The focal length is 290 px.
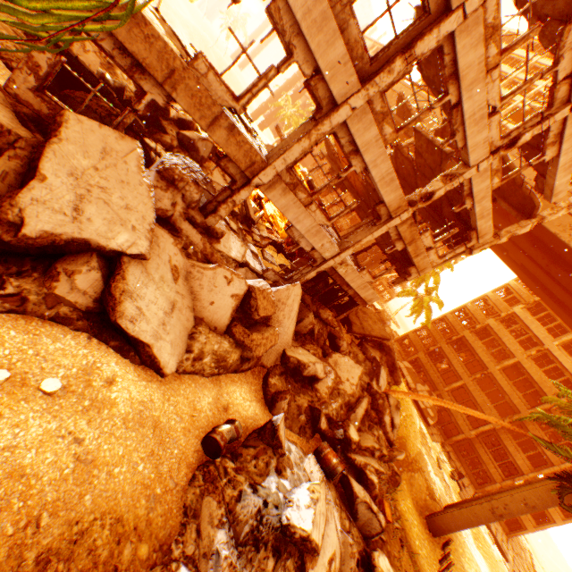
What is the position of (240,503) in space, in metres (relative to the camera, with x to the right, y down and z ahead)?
(-0.91, 4.40, 5.78)

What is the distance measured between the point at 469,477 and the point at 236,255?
4078cm

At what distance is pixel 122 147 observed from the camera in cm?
616

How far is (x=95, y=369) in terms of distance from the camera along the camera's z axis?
5.06m

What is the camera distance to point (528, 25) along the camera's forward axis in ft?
23.9

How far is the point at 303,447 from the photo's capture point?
28.9 feet

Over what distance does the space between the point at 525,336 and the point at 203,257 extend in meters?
38.4

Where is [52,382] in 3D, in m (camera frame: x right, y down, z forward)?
(-3.69, 1.52, 4.52)

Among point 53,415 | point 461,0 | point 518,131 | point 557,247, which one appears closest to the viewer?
point 53,415

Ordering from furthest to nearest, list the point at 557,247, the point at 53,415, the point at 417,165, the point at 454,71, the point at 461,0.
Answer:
the point at 557,247 → the point at 417,165 → the point at 454,71 → the point at 461,0 → the point at 53,415

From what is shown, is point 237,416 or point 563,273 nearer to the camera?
point 237,416

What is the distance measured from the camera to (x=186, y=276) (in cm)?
773

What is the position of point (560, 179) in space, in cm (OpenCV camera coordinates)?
(1136, -441, 1182)

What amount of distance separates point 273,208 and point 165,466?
710 inches

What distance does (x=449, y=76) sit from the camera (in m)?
7.69

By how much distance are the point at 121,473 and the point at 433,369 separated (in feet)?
127

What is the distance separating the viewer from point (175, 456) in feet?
18.9

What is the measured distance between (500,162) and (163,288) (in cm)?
1220

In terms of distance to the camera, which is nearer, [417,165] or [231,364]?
[231,364]

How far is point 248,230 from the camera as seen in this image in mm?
14445

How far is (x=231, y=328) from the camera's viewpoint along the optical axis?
846cm

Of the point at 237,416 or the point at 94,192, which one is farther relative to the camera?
the point at 237,416

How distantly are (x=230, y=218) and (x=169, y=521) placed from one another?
10.1 m
